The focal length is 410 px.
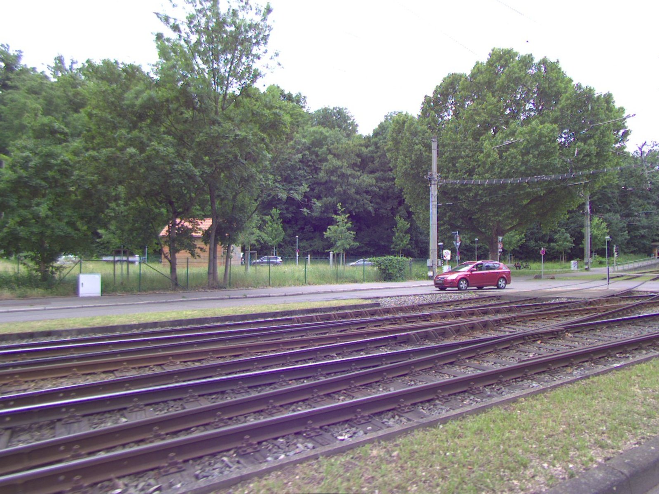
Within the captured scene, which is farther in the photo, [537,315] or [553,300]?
[553,300]

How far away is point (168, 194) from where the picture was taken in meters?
18.1

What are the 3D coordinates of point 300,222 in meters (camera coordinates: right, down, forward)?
(-4.31, -3.49, 61.22)

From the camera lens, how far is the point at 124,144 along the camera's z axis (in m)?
17.8

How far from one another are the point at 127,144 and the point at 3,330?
1077 cm

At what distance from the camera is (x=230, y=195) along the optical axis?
69.6 ft

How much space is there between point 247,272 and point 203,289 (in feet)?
14.0

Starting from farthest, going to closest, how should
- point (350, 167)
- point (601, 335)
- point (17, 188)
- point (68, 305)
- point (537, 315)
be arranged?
point (350, 167), point (17, 188), point (68, 305), point (537, 315), point (601, 335)

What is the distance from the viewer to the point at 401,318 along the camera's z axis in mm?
10452

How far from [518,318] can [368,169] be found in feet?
177

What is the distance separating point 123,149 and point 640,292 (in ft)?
75.3

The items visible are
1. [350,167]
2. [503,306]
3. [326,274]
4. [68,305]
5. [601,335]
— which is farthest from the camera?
[350,167]

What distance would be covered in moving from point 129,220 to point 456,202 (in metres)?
36.8

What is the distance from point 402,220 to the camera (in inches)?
2254

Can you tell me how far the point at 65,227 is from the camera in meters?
16.8

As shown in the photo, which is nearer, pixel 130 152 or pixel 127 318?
pixel 127 318

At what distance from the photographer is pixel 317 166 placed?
61.0 meters

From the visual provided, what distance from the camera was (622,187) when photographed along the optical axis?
69187 millimetres

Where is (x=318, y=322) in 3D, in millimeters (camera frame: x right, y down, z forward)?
(-251, 1656, 9262)

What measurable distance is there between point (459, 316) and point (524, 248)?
66.9 metres

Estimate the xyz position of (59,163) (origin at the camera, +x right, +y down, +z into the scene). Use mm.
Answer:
(-11025, -3281, 16527)

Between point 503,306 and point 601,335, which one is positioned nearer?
point 601,335

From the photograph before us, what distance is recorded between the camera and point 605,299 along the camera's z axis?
52.5 feet
